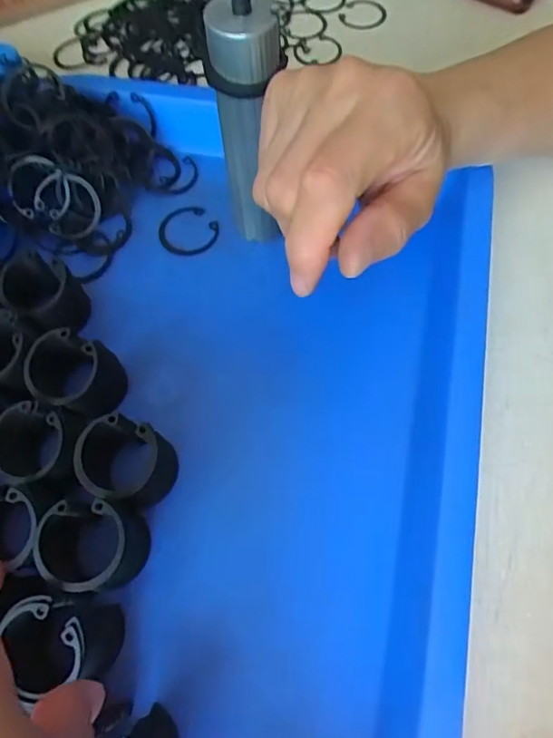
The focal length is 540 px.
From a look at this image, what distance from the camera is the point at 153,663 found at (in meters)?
0.224

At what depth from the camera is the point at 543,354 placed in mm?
283

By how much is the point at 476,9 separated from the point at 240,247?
28.9 centimetres

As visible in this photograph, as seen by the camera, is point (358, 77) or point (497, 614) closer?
point (358, 77)

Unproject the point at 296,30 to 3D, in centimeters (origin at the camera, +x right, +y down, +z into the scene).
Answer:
(1.5, -25.6, 40.5)

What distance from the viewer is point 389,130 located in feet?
0.601

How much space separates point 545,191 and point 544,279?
68 millimetres

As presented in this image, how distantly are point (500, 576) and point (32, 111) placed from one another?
346 mm

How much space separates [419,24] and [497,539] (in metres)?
0.389

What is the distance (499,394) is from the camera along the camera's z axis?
0.895ft

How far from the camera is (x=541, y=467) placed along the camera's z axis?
0.833ft

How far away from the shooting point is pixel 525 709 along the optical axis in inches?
8.36

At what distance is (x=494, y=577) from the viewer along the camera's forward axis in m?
0.235

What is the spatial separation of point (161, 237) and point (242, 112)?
0.335 ft

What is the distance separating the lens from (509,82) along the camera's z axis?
26.9cm

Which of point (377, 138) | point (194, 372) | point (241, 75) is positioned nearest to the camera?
point (377, 138)

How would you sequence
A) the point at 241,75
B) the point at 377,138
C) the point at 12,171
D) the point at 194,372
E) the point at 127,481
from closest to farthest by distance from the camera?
1. the point at 377,138
2. the point at 241,75
3. the point at 127,481
4. the point at 194,372
5. the point at 12,171

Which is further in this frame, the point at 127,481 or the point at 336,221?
the point at 127,481

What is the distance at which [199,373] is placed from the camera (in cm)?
27.7

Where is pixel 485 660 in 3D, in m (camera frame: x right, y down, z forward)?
(0.087, 0.121, 0.222)

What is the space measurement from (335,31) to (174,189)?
0.195 meters

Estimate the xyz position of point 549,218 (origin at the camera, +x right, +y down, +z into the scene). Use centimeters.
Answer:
(16.5, -9.1, 32.3)

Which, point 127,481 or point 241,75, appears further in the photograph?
point 127,481
